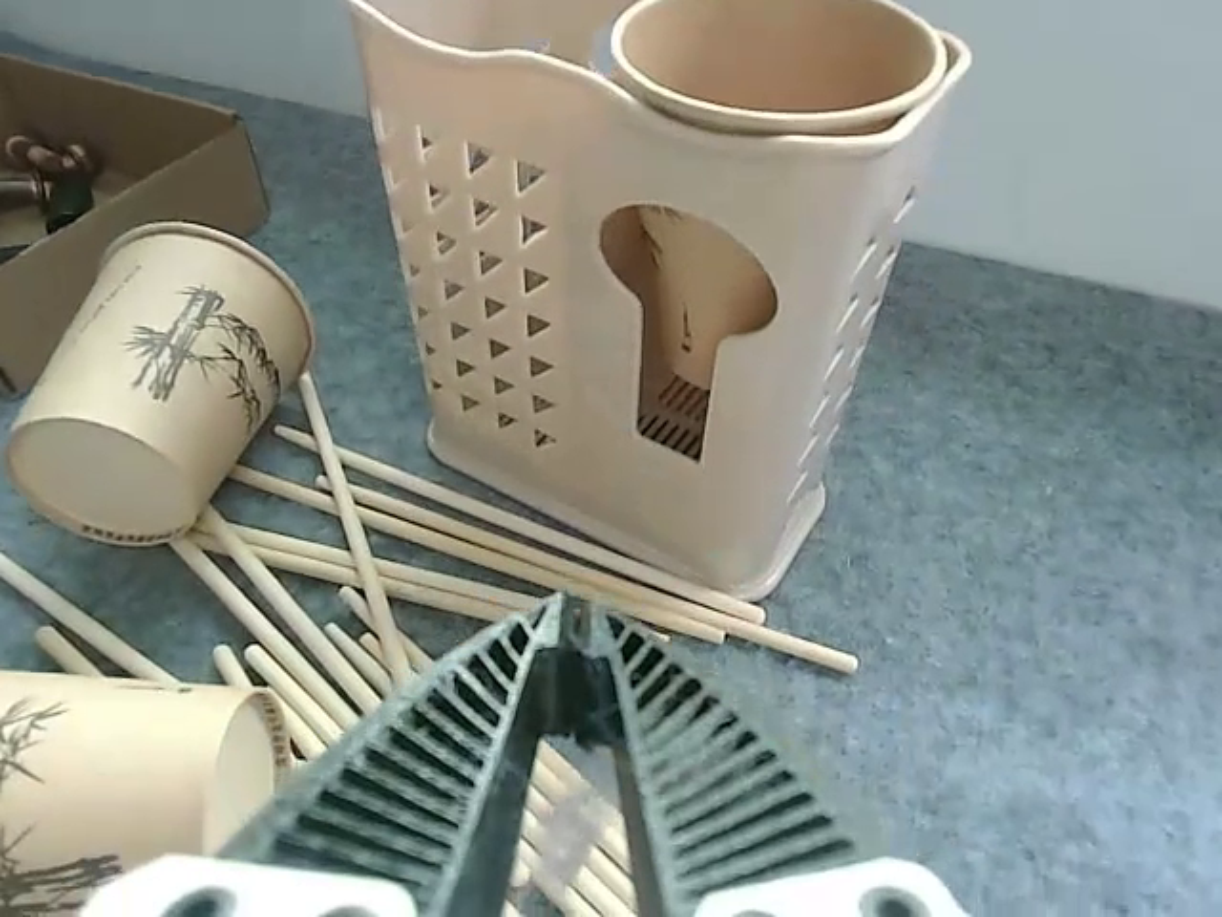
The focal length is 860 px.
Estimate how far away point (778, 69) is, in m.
0.231
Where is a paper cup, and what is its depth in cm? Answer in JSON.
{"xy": [125, 772], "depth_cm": 16.9}
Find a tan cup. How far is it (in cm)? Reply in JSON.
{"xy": [184, 344], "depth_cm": 25.9}
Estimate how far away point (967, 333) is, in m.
0.393
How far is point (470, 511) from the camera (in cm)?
29.9
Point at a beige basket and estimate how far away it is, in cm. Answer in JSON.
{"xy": [510, 148], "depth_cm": 20.9}
